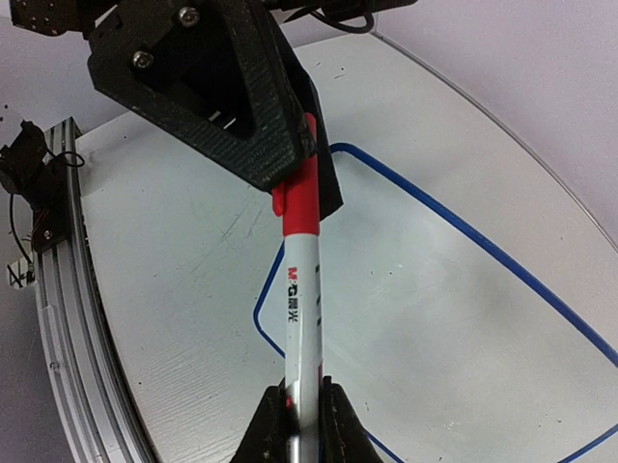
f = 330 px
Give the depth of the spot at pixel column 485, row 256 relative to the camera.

roughly 17.5 cm

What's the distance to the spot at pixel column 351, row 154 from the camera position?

roughly 21.9 cm

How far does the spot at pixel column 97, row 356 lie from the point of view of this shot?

roughly 32.4 cm

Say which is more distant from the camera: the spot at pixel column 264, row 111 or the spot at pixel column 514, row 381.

the spot at pixel column 514, row 381

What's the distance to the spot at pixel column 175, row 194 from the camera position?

roughly 45.6 cm

